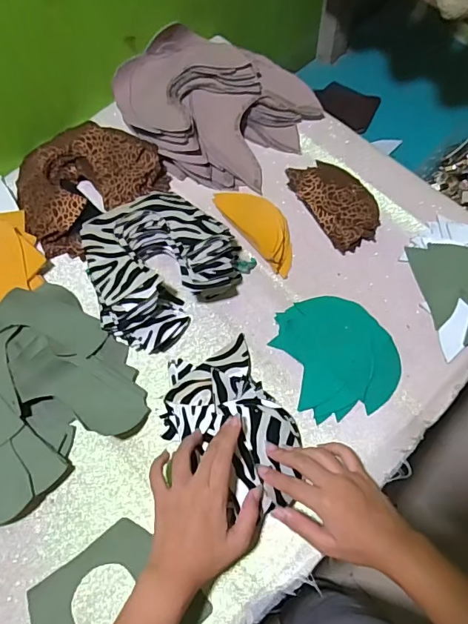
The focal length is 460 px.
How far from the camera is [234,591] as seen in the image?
43.7 centimetres

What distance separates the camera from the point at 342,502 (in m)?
0.40

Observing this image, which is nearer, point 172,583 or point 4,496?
point 172,583

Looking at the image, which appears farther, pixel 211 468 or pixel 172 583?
pixel 211 468

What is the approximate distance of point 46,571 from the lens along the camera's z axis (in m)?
0.45

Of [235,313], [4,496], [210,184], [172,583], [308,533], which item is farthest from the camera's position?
[210,184]

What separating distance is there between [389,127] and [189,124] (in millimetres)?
425

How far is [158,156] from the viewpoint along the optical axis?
614 millimetres

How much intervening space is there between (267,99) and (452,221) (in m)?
0.29

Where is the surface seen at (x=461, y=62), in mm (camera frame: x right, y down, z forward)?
(431, -471, 863)

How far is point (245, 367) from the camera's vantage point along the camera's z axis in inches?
20.00

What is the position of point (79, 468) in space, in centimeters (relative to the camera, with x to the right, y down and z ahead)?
(-16.5, 16.6, 48.6)

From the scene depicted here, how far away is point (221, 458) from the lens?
1.377 ft

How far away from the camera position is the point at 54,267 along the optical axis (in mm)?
581

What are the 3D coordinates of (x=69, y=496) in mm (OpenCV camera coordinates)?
(-172, 193, 478)

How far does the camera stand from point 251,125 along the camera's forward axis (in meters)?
0.65

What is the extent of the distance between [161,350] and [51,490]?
0.18 meters

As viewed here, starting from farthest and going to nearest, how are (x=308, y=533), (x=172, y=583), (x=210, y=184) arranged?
(x=210, y=184)
(x=308, y=533)
(x=172, y=583)

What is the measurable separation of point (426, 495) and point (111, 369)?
0.95 meters

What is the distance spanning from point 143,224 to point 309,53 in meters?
0.57

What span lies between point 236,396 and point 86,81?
0.50 m

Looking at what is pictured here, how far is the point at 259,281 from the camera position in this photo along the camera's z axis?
0.57 m

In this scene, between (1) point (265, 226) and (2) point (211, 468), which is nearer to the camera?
(2) point (211, 468)
